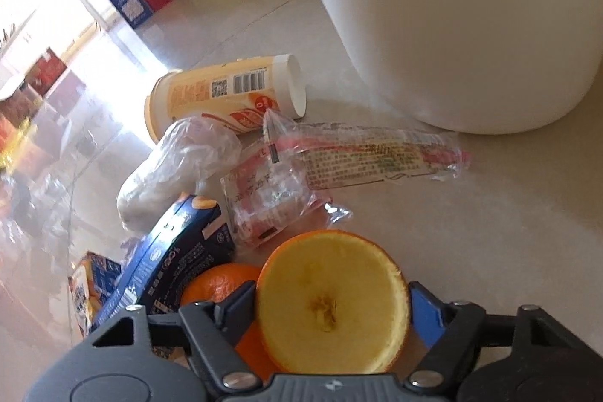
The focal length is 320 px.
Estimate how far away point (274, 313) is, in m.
0.133
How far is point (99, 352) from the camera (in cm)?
5.9
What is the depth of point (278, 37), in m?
0.348
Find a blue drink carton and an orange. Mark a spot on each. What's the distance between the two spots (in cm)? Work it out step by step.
Blue drink carton: at (191, 239), depth ≈ 18.1 cm
Orange: at (333, 302), depth ≈ 13.9 cm
Gap in the image plane ≈ 9.1 cm
Depth gap = 18.1 - 13.9 = 4.2 cm
Total distance = sqrt(gap in the image plane^2 + depth gap^2) = sqrt(9.1^2 + 4.2^2) = 10.0 cm
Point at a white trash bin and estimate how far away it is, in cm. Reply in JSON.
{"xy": [475, 27], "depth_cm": 11.9}
